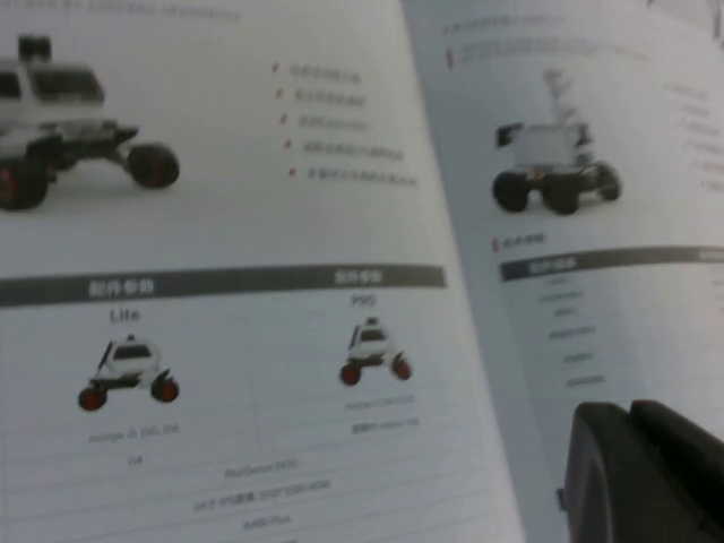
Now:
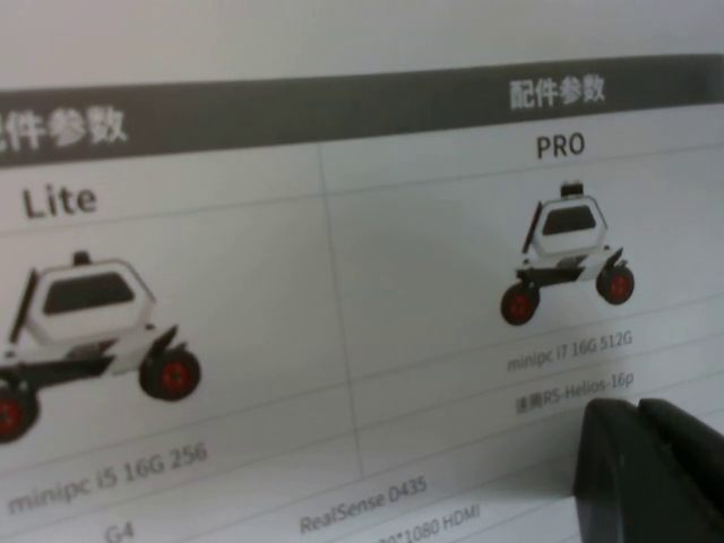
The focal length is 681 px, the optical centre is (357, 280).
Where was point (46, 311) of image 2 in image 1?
[114, 358]
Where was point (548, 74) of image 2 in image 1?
[355, 268]
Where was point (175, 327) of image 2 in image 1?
[169, 369]
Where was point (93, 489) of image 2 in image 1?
[125, 437]
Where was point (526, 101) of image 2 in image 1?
[343, 279]
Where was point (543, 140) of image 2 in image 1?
[355, 297]
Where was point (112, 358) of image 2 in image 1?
[140, 380]
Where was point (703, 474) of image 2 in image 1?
on the gripper
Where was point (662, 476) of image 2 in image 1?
on the gripper
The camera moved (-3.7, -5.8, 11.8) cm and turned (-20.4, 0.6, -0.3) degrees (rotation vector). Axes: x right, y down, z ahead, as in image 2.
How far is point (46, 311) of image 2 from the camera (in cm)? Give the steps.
Same point in image 1: (114, 358)
Lens distortion: small
Corrected for the turn = (114, 358) rotated by (20.4, -0.6, 0.3) degrees = (100, 110)
Shift in y = 110 - 311 = -201 px
Pixels from centre = 110 - 280 = -170 px
Depth = (focal length · move down - pixels from centre · move ahead) / shift = (681 · (-5.8) - (-170) · 11.8) / (-201) = (-3949.8 - (-2006)) / (-201) = -1943.8 / (-201) = 9.7 cm
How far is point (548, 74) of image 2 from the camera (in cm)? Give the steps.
Same point in image 1: (355, 268)
Lens distortion: small
Corrected for the turn = (355, 268) rotated by (20.4, -0.6, 0.3) degrees = (348, 13)
Shift in x = 348 - 548 = -200 px
Pixels from centre = 348 - 357 = -9 px
Depth = (focal length · move right - pixels from centre · move ahead) / shift = (681 · (-3.7) - (-9) · 11.8) / (-200) = (-2519.7 - (-106.2)) / (-200) = -2413.5 / (-200) = 12.1 cm
